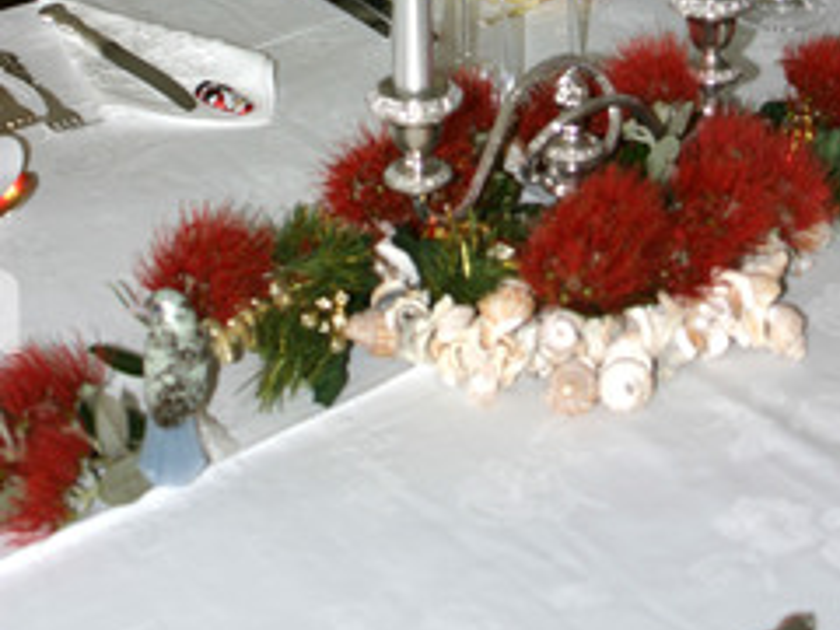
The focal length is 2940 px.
What depth would a depth sensor at the camera report for the knife at (120,57)? -> 2.20 meters
Could you tell me how far apart the folded napkin at (180,57) and the knife at (120,57) really are? -> 0.04 meters
